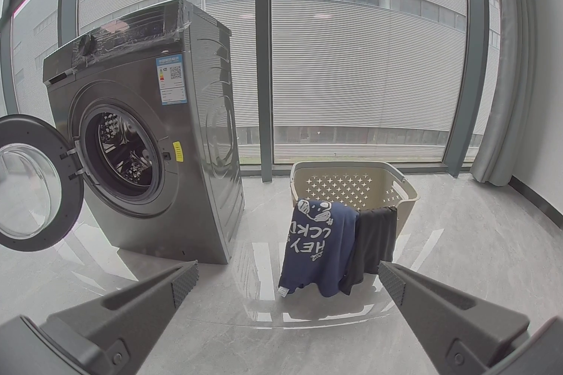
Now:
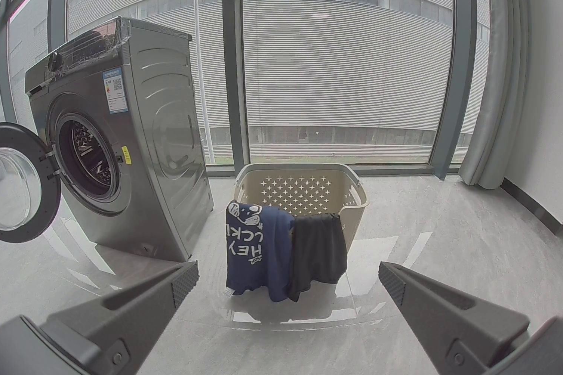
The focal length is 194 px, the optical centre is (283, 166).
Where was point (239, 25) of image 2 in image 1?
[268, 23]
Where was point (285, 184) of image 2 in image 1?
[330, 181]
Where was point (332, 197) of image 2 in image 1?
[372, 193]
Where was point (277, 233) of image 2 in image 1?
[344, 228]
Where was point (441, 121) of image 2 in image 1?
[454, 122]
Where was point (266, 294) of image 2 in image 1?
[316, 291]
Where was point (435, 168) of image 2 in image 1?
[449, 166]
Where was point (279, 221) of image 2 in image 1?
[347, 216]
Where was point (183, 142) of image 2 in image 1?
[224, 140]
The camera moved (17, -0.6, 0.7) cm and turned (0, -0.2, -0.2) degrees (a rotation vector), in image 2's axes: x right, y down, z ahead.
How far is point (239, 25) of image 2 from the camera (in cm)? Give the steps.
In image 1: (268, 23)
Lens distortion: too large to triangulate
Depth ≈ 89.0 cm
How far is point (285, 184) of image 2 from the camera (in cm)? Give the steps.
In image 1: (330, 181)
Lens distortion: small
Corrected for the turn = (330, 181) rotated by (0, 0.2, 0.2) degrees = (331, 181)
Shift in x = 331 − 285 = 46 px
Pixels from centre = 331 − 283 = 48 px
Depth = (focal length × move right − pixels from centre × move ahead) ÷ shift = (194 × 17 − 48 × 0.7) ÷ 46 = (3298 − 33.6) ÷ 46 = 3264.4 ÷ 46 = 71.0 cm
